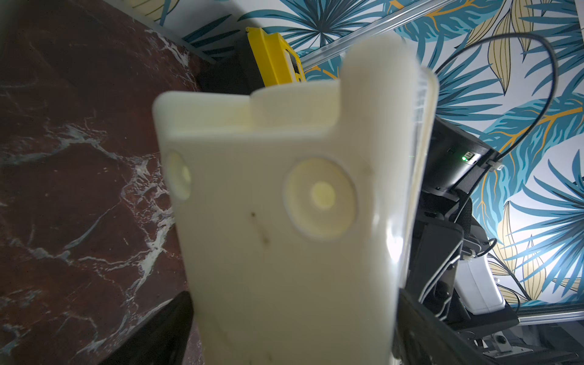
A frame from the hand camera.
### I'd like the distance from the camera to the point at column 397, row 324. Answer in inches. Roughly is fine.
3 inches or so.

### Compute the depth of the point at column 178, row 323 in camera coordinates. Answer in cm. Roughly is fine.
Its depth is about 8 centimeters.

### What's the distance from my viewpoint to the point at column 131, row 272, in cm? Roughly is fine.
21 centimeters from the camera.

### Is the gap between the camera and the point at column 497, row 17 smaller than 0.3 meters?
No.

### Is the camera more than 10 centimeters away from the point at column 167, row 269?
Yes.

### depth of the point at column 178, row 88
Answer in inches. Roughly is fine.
Around 14 inches.

